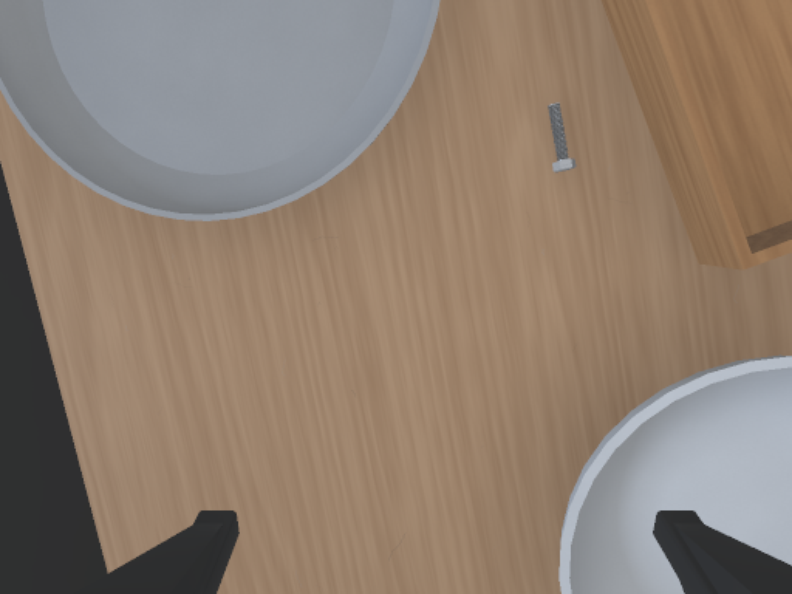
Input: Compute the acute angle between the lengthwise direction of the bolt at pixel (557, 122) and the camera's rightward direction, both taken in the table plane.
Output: 78 deg
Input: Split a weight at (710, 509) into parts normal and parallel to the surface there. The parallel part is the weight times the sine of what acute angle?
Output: 0 deg
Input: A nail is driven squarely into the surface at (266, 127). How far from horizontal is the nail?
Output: 90 deg
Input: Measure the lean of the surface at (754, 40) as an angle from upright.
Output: 90 deg
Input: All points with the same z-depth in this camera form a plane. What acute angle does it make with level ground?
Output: 10 deg
